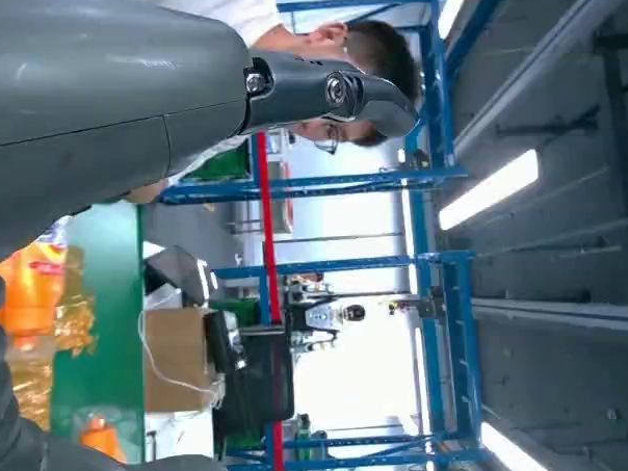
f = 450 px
what is distance of the spot at pixel (190, 361) to the camera
(in millimeters) Use a full sentence.
Seen from the camera, the spot at pixel (190, 361) lies at a depth of 828 millimeters.
I'd like the distance from the camera to the spot at pixel (154, 373). (in millimeters) Use a full sentence.
The camera is separated from the spot at pixel (154, 373) by 811 millimeters.
Depth-wise, the spot at pixel (261, 350) or the spot at pixel (154, 375): which comes first? Use a full sentence.
Looking at the spot at pixel (261, 350) and the spot at pixel (154, 375), what sits nearer the lens is the spot at pixel (154, 375).
Say how far the spot at pixel (154, 373) is from the spot at pixel (174, 366). (in millimeters) Use a full sentence.
The distance of the spot at pixel (154, 373) from the spot at pixel (174, 366) is about 37 millimeters.
Estimate the true distance between the spot at pixel (261, 350) and the spot at pixel (430, 230). (in millimeters) Use a full sentence.
The 3D distance between the spot at pixel (261, 350) and the spot at pixel (430, 230) comes to 2273 millimeters.
